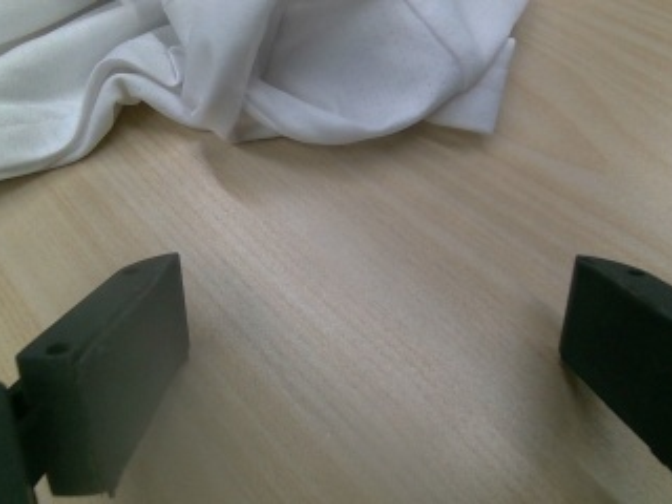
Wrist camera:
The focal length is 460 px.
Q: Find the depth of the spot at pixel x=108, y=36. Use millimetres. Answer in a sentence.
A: The depth is 134 millimetres.
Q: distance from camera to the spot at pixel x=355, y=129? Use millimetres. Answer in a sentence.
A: The depth is 116 millimetres.
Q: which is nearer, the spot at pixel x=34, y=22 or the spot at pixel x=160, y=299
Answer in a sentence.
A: The spot at pixel x=160, y=299 is closer to the camera.
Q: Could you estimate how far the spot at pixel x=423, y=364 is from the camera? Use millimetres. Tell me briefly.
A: 100 millimetres.
